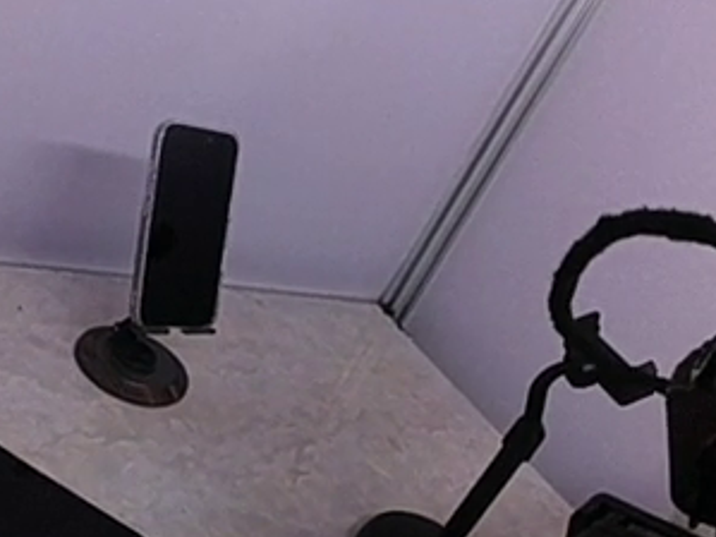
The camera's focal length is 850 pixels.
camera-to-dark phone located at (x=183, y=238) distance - 0.593 m
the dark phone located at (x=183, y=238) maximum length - 0.145 m
